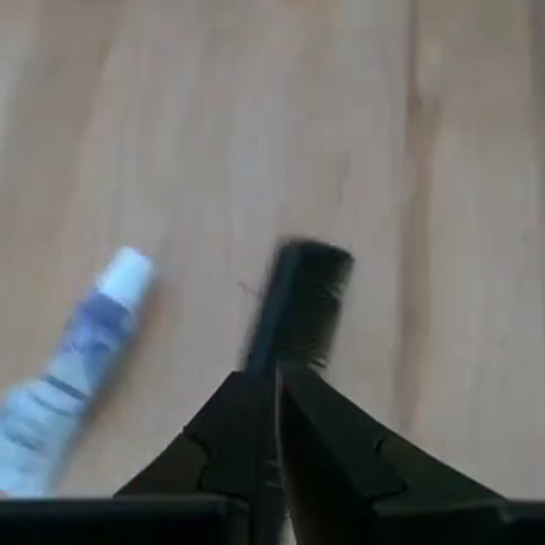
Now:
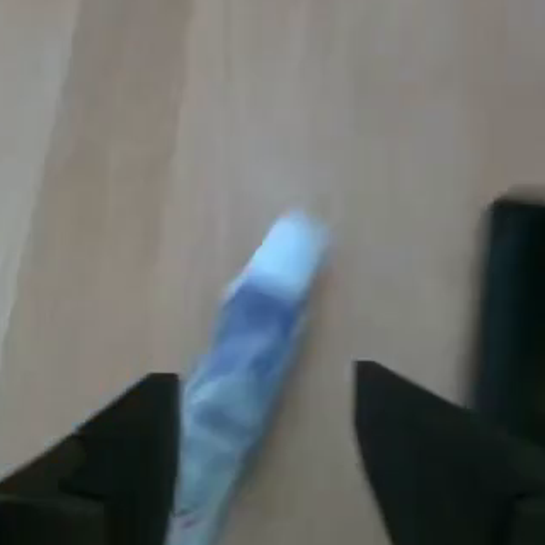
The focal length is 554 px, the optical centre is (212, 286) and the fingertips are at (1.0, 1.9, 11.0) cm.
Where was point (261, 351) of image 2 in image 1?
[96, 339]
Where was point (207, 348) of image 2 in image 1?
[61, 334]
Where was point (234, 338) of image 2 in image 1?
[77, 329]
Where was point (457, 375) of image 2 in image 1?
[239, 354]
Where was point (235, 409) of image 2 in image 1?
[75, 377]
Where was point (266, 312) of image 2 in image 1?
[100, 314]
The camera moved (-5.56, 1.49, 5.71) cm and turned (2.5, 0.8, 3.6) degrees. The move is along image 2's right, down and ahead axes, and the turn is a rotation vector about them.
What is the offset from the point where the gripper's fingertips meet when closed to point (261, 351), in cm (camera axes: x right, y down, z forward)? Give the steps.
Same point in image 1: (96, 339)
Lens distortion: small
With the camera's turn undone = (96, 339) rotated by (-2.5, -0.8, -3.6) degrees = (92, 371)
Disparity in x = 92 - 261 = -169 px
Pixels from centre = 92 - 212 = -120 px
Depth = (focal length * move right - pixels from centre * move ahead) / disparity = (554 * (-5.56) - (-120) * 5.71) / (-169) = (-3080.24 - (-685.2)) / (-169) = -2395.04 / (-169) = 14.2 cm
Right of the camera = (x - centre x) * depth / focal length = (261 - 212) * 14.2 / 554 = 1.3 cm
Down from the camera = (y - centre y) * depth / focal length = (351 - 286) * 14.2 / 554 = 1.7 cm
From the fingertips = (right, down, depth) - fingertips = (1.3, 1.7, 14.2) - (1.0, 1.9, 11.0) = (0.3, -0.2, 3.2) cm
Would the fingertips close on that exact spot? no
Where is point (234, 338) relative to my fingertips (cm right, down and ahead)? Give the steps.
Same point in image 1: (77, 329)
Lens distortion: small
With the camera's turn undone = (77, 329) rotated by (-2.5, -0.8, -3.6) degrees = (72, 362)
Disparity in x = 72 - 234 = -162 px
Pixels from centre = 72 - 212 = -140 px
Depth = (focal length * move right - pixels from centre * move ahead) / disparity = (554 * (-5.56) - (-140) * 5.71) / (-162) = (-3080.24 - (-799.4)) / (-162) = -2280.84 / (-162) = 14.1 cm
Right of the camera = (x - centre x) * depth / focal length = (234 - 212) * 14.1 / 554 = 0.6 cm
Down from the camera = (y - centre y) * depth / focal length = (338 - 286) * 14.1 / 554 = 1.3 cm
From the fingertips = (right, down, depth) - fingertips = (0.6, 1.3, 14.1) - (1.0, 1.9, 11.0) = (-0.4, -0.6, 3.1) cm
Would the fingertips close on that exact spot? no
